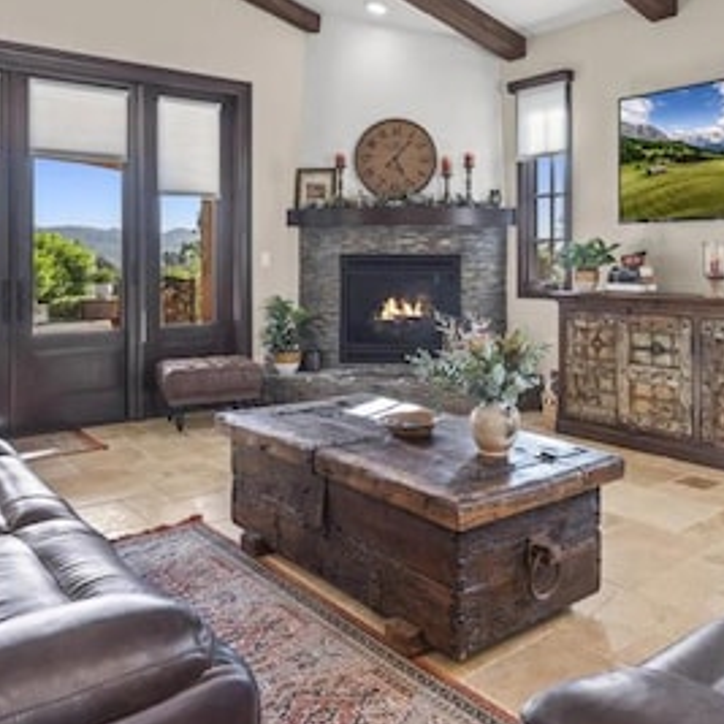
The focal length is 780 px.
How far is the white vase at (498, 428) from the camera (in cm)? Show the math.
Opposite edges: (494, 402), (494, 461)
Actual size ≈ 19.8 cm
Size in the image = 461 - 402 = 59 px
Distance = focal length · actual size / size in the image = 780 · 19.8 / 59 = 261.8 cm
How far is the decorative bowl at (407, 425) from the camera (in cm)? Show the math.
Opposite edges: (385, 429), (436, 423)
Actual size ≈ 18.9 cm
Size in the image = √((436 - 385)² + (429 - 423)²) = 51 px
Distance = focal length · actual size / size in the image = 780 · 18.9 / 51 = 289.1 cm
